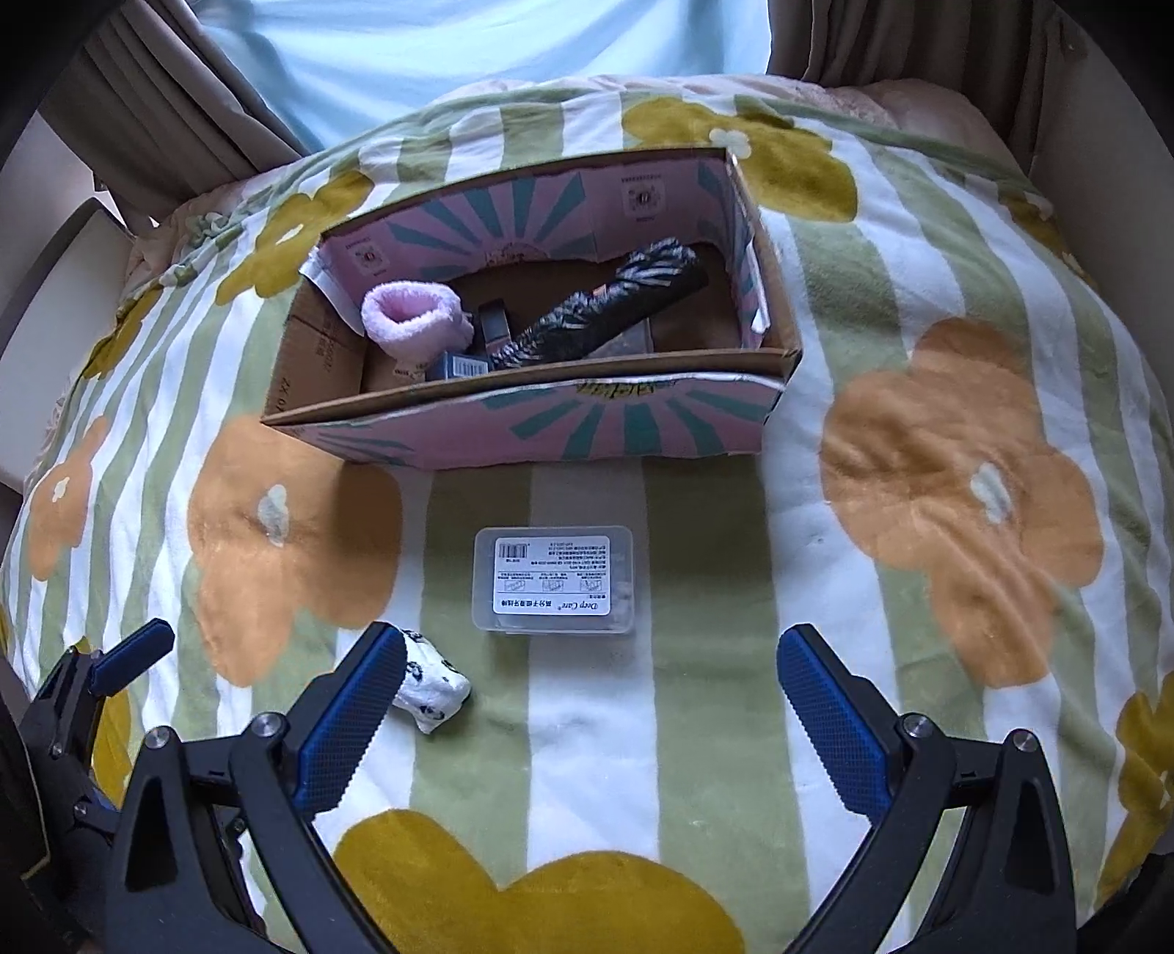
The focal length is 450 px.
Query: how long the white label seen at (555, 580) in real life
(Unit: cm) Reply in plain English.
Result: In the real world, the longest dimension of the white label seen at (555, 580) is about 6.1 cm.
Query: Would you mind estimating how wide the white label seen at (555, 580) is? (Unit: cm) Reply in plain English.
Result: The width across the white label seen at (555, 580) works out to 4.1 cm.
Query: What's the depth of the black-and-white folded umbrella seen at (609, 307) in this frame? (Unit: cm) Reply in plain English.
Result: From the viewpoint of this photo, the black-and-white folded umbrella seen at (609, 307) is 25.6 cm away.
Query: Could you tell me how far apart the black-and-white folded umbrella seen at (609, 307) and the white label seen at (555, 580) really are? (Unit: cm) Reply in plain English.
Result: The black-and-white folded umbrella seen at (609, 307) and the white label seen at (555, 580) sit about 16.3 cm from each other.
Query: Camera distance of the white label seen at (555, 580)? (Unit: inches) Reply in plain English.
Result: The white label seen at (555, 580) appears at a camera distance of 9.1 in.
